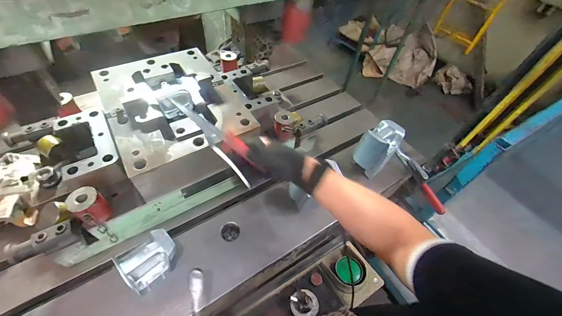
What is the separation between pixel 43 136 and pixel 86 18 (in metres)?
0.520

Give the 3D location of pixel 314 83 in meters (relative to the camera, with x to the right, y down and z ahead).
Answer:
(0.151, -0.335, 1.123)

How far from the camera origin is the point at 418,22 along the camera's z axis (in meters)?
2.125

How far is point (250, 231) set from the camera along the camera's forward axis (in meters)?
0.614

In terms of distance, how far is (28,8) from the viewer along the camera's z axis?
23.3 cm

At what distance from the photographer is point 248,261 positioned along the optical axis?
592 mm

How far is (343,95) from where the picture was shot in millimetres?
916

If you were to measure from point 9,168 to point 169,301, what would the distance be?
1.724 ft

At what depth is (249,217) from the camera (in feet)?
2.040

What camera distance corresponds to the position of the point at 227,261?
1.897 feet

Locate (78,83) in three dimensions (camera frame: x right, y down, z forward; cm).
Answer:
(-62.3, -23.1, 77.3)

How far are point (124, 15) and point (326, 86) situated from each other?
0.929 meters

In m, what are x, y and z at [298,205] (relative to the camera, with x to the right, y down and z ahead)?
(0.044, 0.120, 0.639)

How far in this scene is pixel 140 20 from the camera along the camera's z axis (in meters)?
0.289

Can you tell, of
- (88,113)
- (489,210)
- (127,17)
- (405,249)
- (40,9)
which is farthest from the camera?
(489,210)

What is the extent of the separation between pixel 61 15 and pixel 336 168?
1.773 feet

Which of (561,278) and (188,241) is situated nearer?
(188,241)

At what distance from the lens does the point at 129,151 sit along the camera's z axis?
479 millimetres

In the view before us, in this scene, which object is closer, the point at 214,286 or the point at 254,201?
the point at 214,286

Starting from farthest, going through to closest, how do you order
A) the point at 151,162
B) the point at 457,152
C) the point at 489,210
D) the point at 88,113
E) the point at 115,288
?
the point at 489,210
the point at 457,152
the point at 88,113
the point at 115,288
the point at 151,162

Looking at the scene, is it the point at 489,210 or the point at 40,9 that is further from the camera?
the point at 489,210

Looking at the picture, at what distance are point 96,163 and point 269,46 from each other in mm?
442

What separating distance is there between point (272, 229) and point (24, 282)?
0.507 metres
